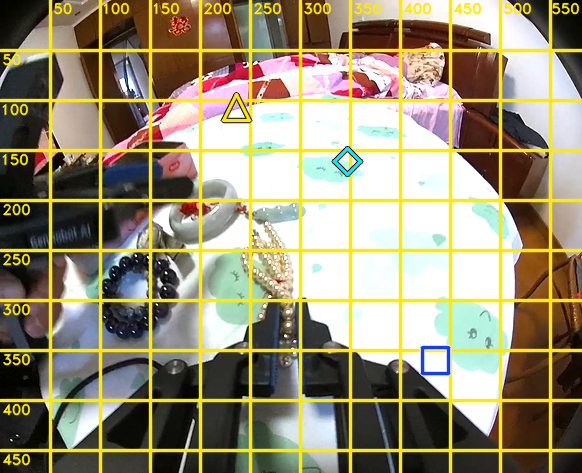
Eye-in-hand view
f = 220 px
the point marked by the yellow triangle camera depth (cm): 76.4
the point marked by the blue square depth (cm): 8.5
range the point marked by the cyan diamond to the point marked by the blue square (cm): 20.7
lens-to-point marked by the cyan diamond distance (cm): 22.4
